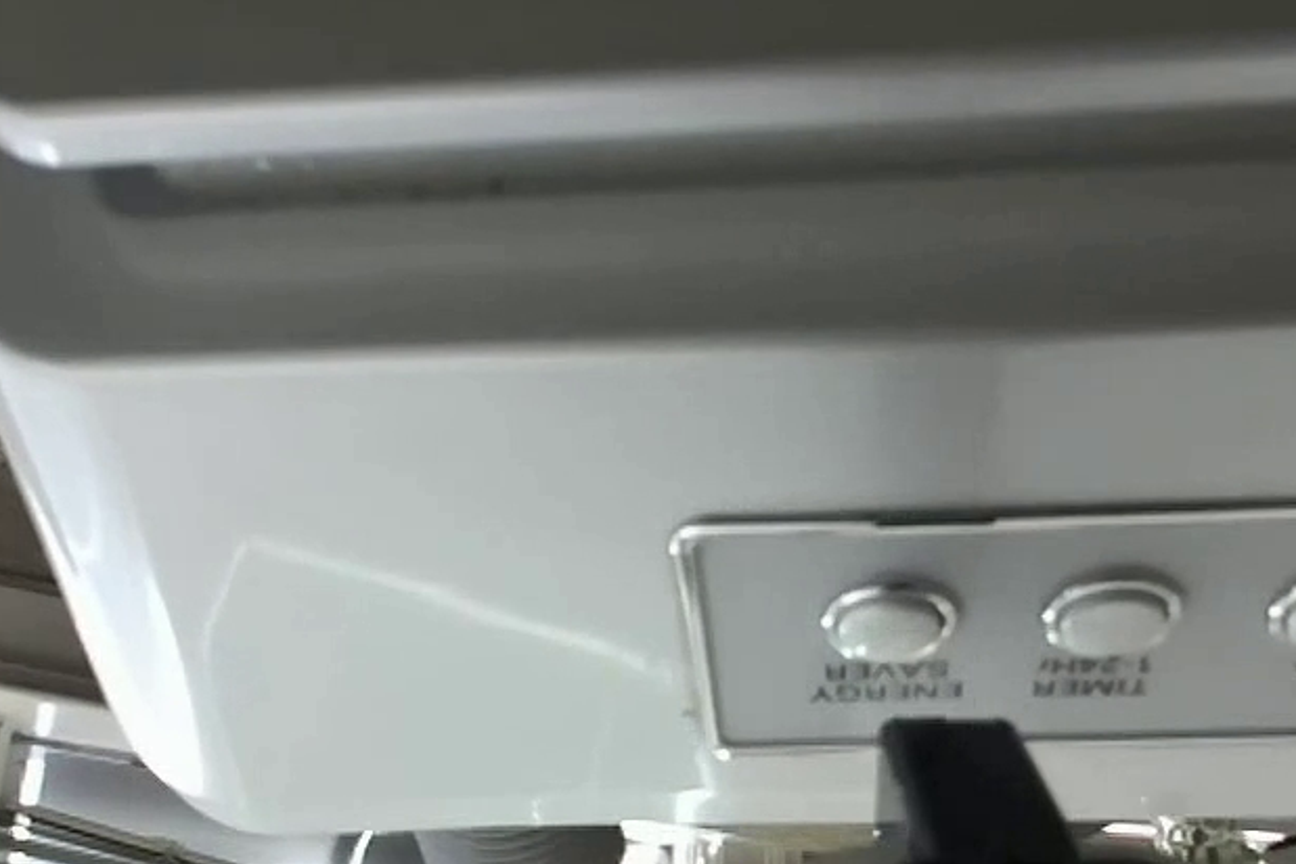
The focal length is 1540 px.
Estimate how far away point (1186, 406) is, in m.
0.154
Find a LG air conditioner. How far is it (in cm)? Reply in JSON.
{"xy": [421, 561], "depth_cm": 17.8}
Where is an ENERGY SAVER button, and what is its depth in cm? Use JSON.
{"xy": [890, 628], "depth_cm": 18.2}
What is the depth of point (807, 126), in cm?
13.9
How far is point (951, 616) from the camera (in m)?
0.180
